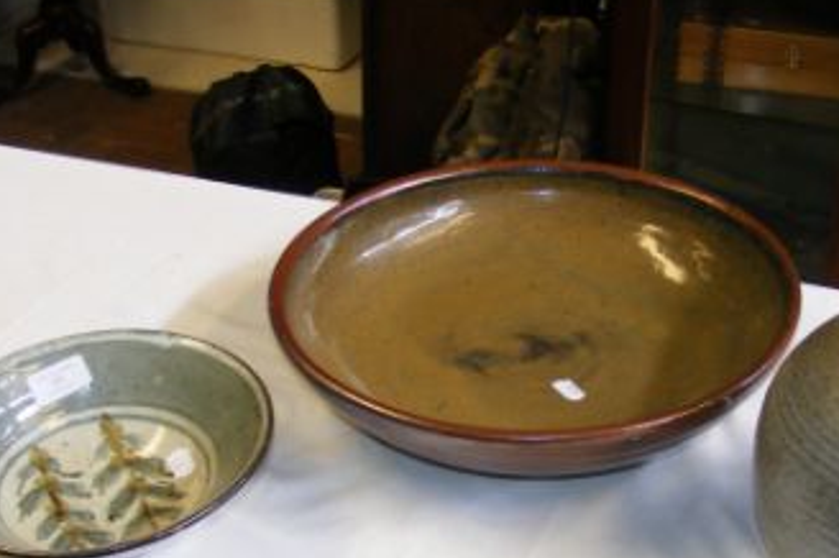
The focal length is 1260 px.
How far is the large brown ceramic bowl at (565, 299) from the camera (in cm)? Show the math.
Edges: (267, 316), (800, 316)
Actual size: about 36.6 cm
Apparent size = 800 - 267 = 533 px
Distance = focal length * actual size / apparent size = 1260 * 36.6 / 533 = 86.5 cm
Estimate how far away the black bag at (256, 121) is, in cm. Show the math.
Edges: (188, 130), (335, 130)
Actual size: about 22.7 cm
Apparent size = 335 - 188 = 147 px
Distance = focal length * actual size / apparent size = 1260 * 22.7 / 147 = 194.6 cm
